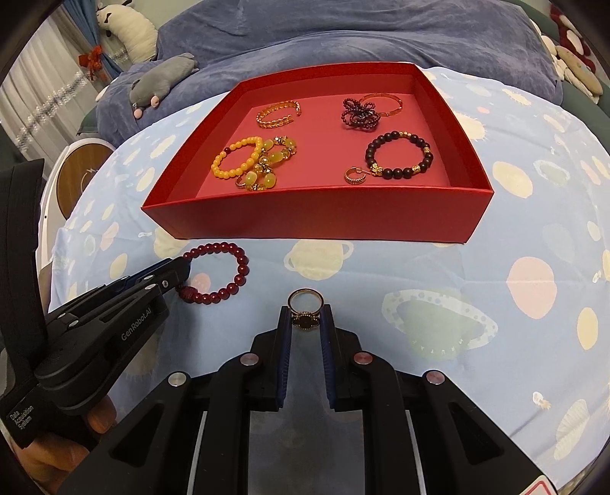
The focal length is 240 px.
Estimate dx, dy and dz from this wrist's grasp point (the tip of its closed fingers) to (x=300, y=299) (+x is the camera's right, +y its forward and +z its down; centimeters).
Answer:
(-0.4, 1.1, -1.0)

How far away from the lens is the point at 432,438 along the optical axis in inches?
1.72

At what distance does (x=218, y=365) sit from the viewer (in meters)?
0.132

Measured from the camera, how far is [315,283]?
5.69 inches

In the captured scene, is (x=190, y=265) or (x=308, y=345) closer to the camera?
(x=308, y=345)

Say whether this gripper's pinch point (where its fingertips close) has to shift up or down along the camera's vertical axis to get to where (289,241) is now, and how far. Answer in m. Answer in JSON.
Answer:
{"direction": "up", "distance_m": 0.047}

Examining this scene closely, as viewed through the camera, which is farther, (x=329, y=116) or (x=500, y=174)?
(x=329, y=116)

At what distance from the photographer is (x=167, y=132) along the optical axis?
366 mm

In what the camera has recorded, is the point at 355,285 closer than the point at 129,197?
Yes

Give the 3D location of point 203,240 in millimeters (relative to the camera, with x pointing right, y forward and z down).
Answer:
(-86, 184, -14)

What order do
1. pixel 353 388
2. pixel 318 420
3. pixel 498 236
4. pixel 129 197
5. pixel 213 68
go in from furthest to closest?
1. pixel 213 68
2. pixel 129 197
3. pixel 498 236
4. pixel 318 420
5. pixel 353 388

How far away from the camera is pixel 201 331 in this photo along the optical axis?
14.6 cm

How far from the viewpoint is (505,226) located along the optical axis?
12.7 cm

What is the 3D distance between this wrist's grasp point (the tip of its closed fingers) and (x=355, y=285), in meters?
0.035

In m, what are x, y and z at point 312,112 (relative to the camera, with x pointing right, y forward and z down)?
(0.007, 0.249, -0.175)

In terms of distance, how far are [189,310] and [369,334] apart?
126 millimetres

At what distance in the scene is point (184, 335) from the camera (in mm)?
148

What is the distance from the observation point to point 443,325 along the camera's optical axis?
0.113 meters

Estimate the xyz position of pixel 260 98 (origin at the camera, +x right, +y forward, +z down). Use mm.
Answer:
(-65, 280, -228)

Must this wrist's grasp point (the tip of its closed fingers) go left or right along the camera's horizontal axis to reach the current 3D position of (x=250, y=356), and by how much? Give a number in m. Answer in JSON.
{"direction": "left", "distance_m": 0.020}

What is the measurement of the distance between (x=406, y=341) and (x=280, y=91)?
32.7cm

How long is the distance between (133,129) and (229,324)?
4.021 ft

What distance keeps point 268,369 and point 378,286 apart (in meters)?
0.085

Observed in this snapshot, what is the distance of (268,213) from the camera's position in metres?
0.140

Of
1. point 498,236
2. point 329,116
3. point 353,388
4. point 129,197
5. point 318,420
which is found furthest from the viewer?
point 129,197

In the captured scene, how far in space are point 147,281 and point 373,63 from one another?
0.323 meters

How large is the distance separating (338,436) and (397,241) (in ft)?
0.401
